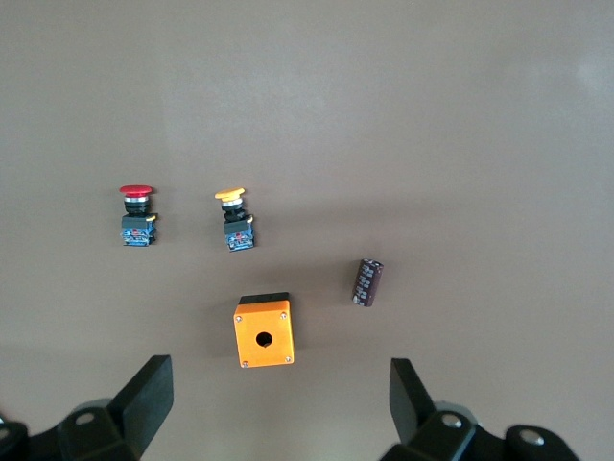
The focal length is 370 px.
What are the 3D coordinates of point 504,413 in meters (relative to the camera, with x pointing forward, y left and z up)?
(0.602, -0.319, -0.297)

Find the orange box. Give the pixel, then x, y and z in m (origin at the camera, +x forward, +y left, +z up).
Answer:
[264, 333], at (0.498, 0.061, -0.137)

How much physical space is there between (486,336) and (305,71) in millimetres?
469

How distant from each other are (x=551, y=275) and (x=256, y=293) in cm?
43.8

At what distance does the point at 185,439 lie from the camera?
0.592m

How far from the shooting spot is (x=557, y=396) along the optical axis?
1.960ft

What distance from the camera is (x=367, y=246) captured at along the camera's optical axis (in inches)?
20.77

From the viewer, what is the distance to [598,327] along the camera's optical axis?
571 millimetres

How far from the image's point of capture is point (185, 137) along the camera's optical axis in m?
0.484

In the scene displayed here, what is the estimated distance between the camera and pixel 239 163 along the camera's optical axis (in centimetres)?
49.4

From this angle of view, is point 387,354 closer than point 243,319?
No

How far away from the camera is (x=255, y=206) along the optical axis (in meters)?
0.509

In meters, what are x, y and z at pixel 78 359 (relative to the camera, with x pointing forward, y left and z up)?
(0.552, 0.347, -0.192)

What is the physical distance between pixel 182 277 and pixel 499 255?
1.504 feet

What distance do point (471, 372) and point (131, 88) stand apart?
2.092ft

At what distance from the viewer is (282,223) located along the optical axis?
20.29 inches

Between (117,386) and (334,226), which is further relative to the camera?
(117,386)

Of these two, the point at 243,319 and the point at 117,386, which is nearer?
the point at 243,319
